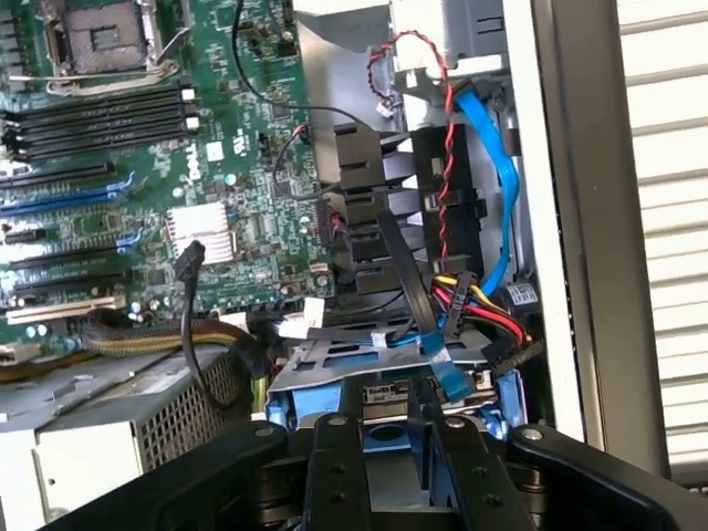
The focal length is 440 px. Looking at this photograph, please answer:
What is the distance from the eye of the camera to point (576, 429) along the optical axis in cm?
18.0

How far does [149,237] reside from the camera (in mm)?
338

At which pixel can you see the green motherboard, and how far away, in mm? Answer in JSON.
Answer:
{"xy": [167, 165], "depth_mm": 334}

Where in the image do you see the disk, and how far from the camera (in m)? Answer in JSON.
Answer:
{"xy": [385, 395], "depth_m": 0.201}

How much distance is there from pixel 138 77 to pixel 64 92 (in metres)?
0.060

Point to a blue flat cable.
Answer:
(498, 165)

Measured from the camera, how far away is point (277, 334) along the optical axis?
0.957ft

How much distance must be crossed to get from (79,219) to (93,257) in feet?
0.105

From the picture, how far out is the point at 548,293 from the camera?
0.177 meters

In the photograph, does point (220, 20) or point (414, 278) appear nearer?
point (414, 278)

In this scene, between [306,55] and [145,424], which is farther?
[306,55]

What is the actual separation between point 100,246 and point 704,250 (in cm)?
48.3

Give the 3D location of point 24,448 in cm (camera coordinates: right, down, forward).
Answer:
(-14.7, 8.0, 19.3)

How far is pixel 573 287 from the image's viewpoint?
0.578 feet

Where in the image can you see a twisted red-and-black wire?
[449,143]

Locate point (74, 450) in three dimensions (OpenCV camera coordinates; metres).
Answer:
(-0.125, 0.081, 0.193)

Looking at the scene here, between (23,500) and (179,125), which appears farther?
(179,125)

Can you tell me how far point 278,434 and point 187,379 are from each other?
170 mm

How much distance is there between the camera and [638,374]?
177 mm

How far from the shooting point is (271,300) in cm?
33.7

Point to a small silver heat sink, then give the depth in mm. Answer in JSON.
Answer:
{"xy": [200, 231], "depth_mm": 328}

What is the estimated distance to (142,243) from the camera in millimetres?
338
